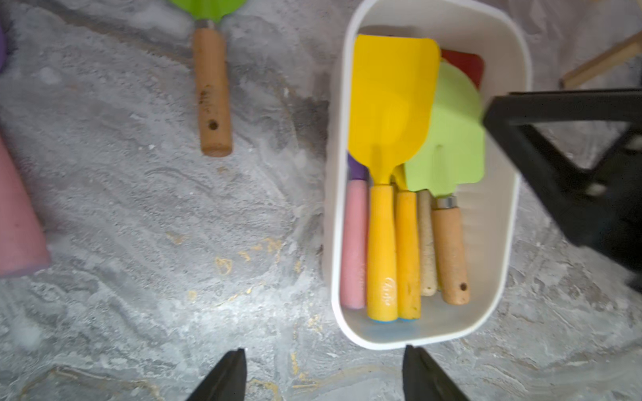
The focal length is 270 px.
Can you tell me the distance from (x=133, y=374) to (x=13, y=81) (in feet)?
0.69

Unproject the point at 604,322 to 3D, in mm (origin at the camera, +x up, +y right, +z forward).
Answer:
(-169, 419, 384)

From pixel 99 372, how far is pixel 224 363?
0.20 meters

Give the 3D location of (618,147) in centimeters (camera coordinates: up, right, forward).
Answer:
(2.1, 12.5, 11.1)

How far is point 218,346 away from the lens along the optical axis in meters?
0.23

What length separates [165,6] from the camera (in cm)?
19.4

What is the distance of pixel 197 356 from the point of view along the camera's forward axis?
224 mm

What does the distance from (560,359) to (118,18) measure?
0.60m

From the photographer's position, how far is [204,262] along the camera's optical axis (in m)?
0.22

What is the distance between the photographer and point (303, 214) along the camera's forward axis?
0.780ft

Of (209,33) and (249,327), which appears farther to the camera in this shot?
(249,327)

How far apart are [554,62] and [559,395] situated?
1.390ft

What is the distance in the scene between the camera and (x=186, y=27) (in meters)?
0.20

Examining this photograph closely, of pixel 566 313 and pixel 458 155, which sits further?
pixel 566 313

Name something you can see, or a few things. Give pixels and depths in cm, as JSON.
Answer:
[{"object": "table", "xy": [156, 252], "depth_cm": 20.8}, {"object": "green shovel", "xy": [211, 87], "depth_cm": 18.1}]

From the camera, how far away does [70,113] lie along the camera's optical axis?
0.18m

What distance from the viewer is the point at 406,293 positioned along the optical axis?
21.2 centimetres
